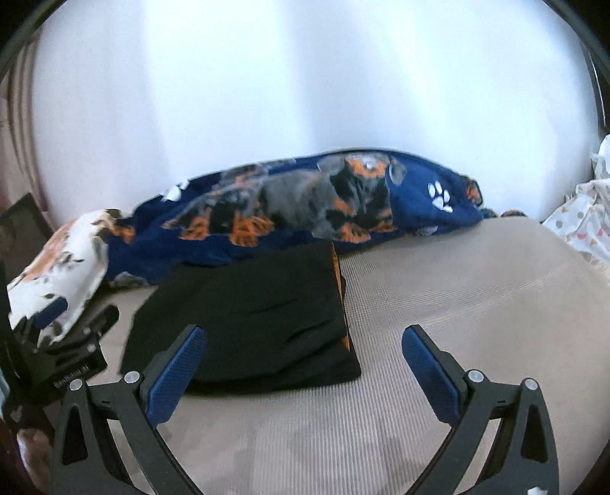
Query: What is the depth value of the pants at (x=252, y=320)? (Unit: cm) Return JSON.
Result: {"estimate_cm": 25.0}
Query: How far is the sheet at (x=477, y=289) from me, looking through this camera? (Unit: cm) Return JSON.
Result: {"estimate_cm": 25.4}
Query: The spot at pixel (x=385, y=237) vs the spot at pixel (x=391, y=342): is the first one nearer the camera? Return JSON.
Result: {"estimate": false}
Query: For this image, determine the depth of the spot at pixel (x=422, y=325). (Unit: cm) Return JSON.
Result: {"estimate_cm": 23.4}
